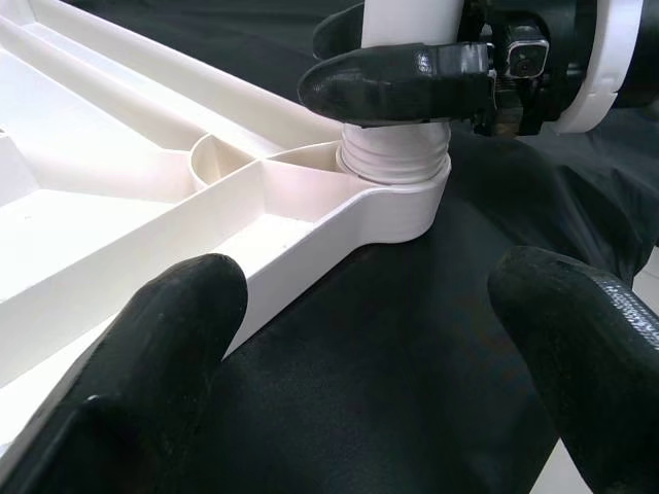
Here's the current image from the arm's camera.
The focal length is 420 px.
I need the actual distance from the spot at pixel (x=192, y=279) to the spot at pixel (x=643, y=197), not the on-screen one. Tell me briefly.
Roughly 23.8cm.

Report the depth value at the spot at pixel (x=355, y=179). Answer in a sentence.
The camera is 17.4cm from the spot at pixel (x=355, y=179).

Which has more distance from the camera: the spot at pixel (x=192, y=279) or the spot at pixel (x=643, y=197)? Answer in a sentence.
The spot at pixel (x=643, y=197) sits farther back.

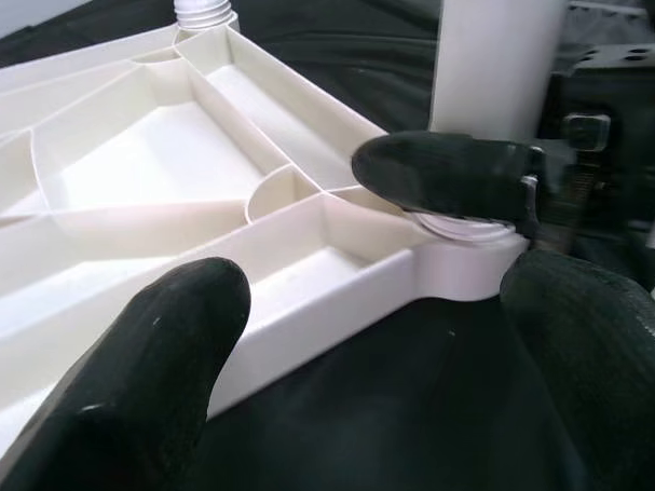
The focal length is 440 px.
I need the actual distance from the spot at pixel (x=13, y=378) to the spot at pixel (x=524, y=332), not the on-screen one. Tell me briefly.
Roughly 16.4cm.

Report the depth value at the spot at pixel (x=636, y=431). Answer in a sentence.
The camera is 6.0cm from the spot at pixel (x=636, y=431).

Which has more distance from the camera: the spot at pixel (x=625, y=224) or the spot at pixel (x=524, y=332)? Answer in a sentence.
The spot at pixel (x=625, y=224) sits farther back.

